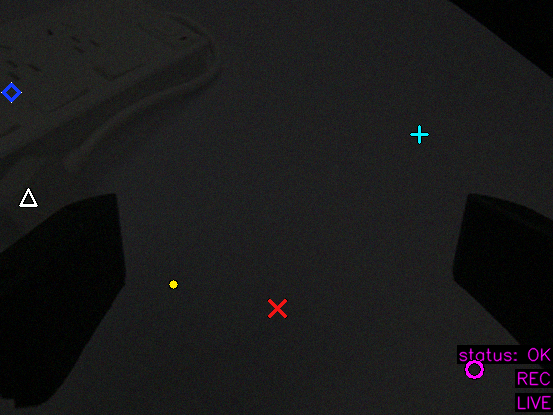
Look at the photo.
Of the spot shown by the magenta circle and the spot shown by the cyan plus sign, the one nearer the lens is the spot shown by the magenta circle.
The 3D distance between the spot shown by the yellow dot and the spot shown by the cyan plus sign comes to 24.8 centimeters.
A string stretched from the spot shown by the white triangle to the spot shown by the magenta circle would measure 23.3 centimeters.
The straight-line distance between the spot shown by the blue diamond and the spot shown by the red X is 17.8 centimeters.
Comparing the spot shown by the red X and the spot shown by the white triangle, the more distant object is the spot shown by the red X.
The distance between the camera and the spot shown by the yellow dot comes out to 18.0 centimeters.
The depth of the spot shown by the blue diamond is 19.0 centimeters.
